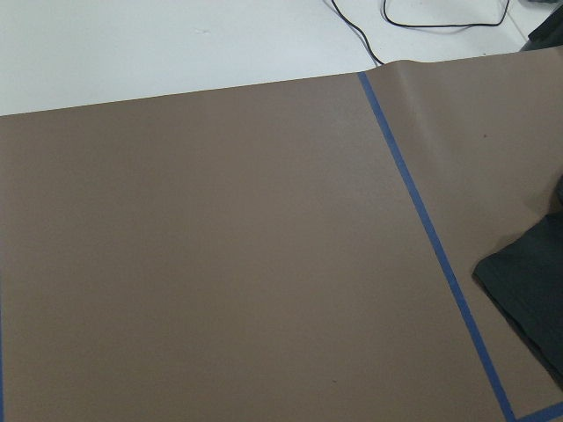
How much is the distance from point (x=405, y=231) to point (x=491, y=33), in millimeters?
about 517 millimeters
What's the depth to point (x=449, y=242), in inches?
about 16.5 inches
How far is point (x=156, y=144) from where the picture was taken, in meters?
about 0.417 meters
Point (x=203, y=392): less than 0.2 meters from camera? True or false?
false
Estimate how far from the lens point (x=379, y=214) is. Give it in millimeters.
about 421 millimeters
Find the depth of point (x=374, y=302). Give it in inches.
about 15.0 inches
